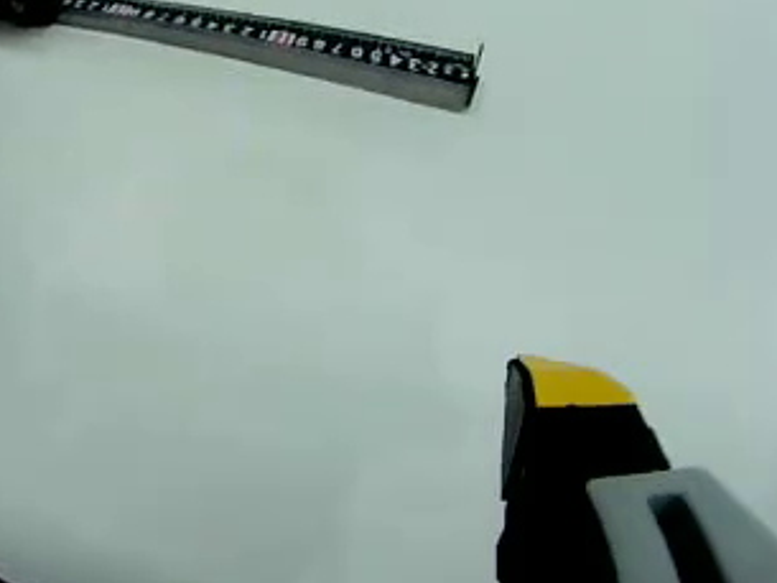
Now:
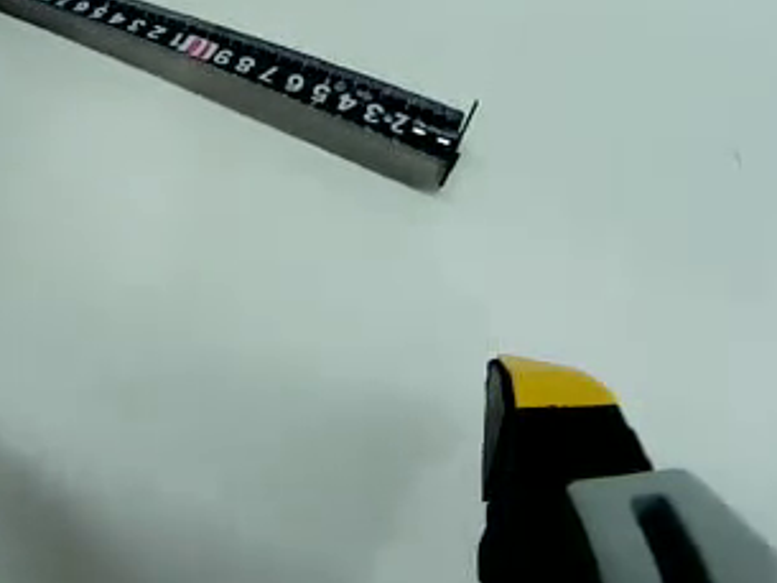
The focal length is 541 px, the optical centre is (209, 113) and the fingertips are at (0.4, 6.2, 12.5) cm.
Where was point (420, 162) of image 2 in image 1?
[449, 92]
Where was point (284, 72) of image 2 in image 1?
[347, 46]
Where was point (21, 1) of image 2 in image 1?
[121, 21]
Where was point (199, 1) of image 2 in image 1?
[266, 9]
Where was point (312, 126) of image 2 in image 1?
[364, 78]
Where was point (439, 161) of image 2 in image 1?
[464, 88]
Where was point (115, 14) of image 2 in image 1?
[209, 22]
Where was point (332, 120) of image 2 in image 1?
[383, 73]
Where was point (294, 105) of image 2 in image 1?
[354, 66]
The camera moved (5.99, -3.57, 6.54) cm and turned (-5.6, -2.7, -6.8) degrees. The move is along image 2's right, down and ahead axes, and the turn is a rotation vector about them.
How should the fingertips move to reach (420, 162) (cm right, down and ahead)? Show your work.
Match in image 1: (449, 92)
Lens distortion: large, but it mostly cancels out here
With the camera's turn undone = (449, 92) rotated by (5.6, 2.7, 6.8) degrees = (486, 69)
Shift in y = 69 − 162 = -93 px
Pixels from centre = 69 − 113 = -44 px
Depth = (focal length × move down − pixels from centre × move ahead) / shift = (541 × (-3.57) − (-44) × 6.54) / (-93) = (-1931.37 − (-287.76)) / (-93) = -1643.61 / (-93) = 17.7 cm
Right of the camera ≈ 7.3 cm
Down from the camera ≈ 1.7 cm
From the fingertips = (right, down, depth) − fingertips = (7.3, 1.7, 17.7) − (0.4, 6.2, 12.5) = (6.9, -4.5, 5.2) cm
Is that point where the fingertips would close? no
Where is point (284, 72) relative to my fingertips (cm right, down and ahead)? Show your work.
Match in image 1: (347, 46)
Lens distortion: small
With the camera's turn undone = (347, 46) rotated by (5.6, 2.7, 6.8) degrees = (387, 9)
Shift in x = 387 − 284 = 103 px
Pixels from centre = 387 − 209 = 178 px
Depth = (focal length × move right − pixels from centre × move ahead) / shift = (541 × 5.99 − 178 × 6.54) / 103 = (3240.59 − 1164.12) / 103 = 2076.47 / 103 = 20.2 cm
Right of the camera = (x − centre x) × depth / focal length = (284 − 209) × 20.2 / 541 = 2.8 cm
Down from the camera = (y − centre y) × depth / focal length = (72 − 113) × 20.2 / 541 = -1.5 cm
From the fingertips = (right, down, depth) − fingertips = (2.8, -1.5, 20.2) − (0.4, 6.2, 12.5) = (2.4, -7.7, 7.7) cm
Is that point where the fingertips would close? no
